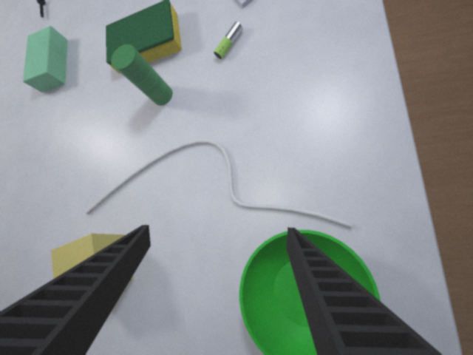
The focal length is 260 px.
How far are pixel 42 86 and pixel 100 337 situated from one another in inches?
15.53

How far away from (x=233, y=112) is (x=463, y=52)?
1.16 meters

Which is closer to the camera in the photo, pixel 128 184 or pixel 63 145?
pixel 128 184

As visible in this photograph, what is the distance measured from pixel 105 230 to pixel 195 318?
16.2 centimetres

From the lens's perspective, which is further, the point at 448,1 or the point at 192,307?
the point at 448,1

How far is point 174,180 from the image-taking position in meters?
0.32

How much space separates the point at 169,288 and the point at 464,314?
3.226ft

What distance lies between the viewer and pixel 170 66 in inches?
14.60

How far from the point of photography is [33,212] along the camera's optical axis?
37.8 centimetres

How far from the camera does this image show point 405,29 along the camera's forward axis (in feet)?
3.49

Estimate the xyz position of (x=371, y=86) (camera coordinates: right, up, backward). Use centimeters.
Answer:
(14.9, 10.1, -28.3)

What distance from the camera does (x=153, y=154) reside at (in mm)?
343

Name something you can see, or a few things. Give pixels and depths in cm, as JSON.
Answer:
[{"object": "bowl", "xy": [280, 296], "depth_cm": 25.5}, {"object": "bolt", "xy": [42, 7], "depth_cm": 48.5}, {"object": "battery", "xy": [228, 40], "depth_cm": 33.7}, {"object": "sponge", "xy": [146, 33], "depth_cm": 36.2}, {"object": "cylinder", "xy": [141, 74], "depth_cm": 29.9}, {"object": "block", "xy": [45, 59], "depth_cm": 40.3}]

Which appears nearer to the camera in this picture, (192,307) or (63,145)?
(192,307)

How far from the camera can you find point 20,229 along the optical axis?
378 millimetres

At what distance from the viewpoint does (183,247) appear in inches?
11.80

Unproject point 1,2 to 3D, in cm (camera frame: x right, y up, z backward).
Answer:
(-50.0, 37.3, -54.6)

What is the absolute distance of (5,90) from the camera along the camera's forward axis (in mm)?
469
